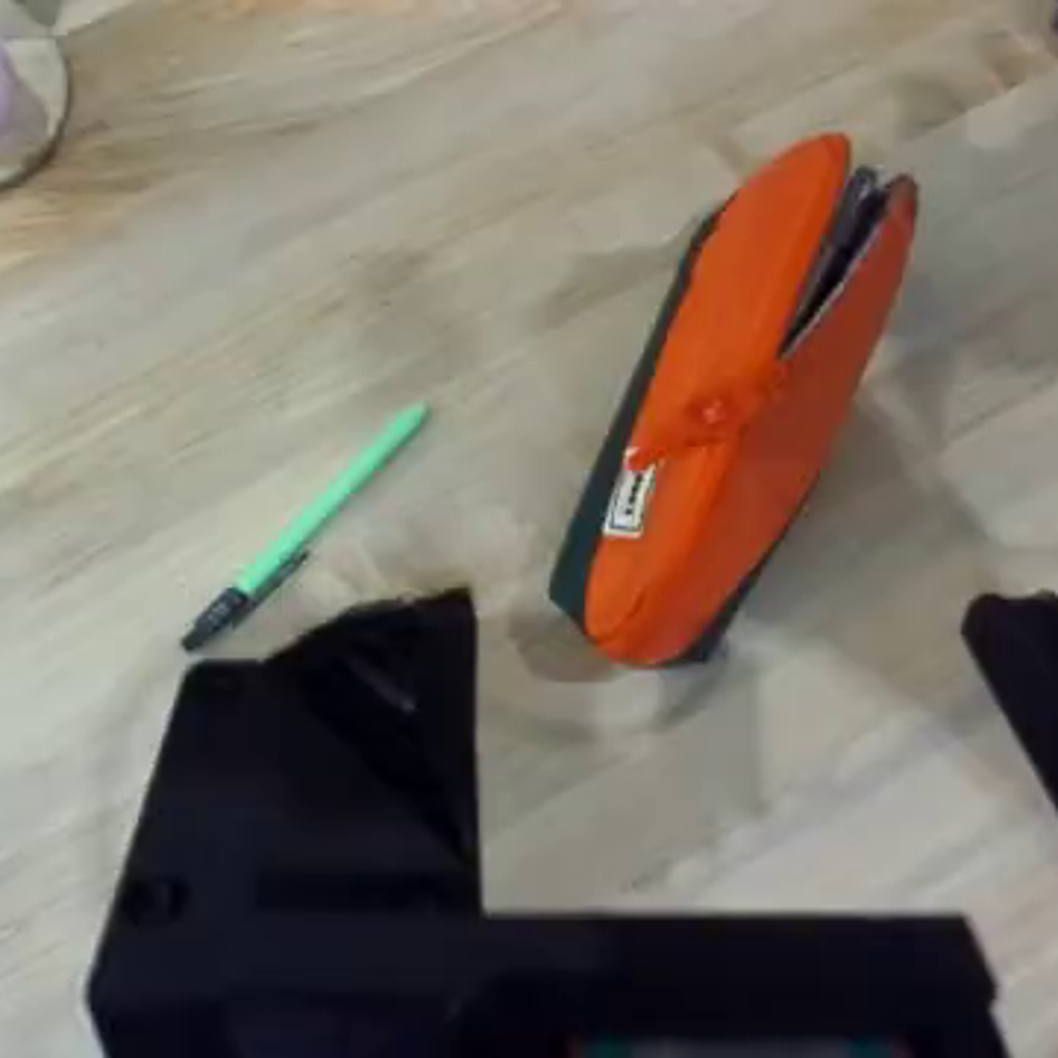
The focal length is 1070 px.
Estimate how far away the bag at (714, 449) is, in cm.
42.1
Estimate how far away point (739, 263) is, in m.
0.421
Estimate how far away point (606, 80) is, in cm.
51.3
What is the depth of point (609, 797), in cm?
45.8
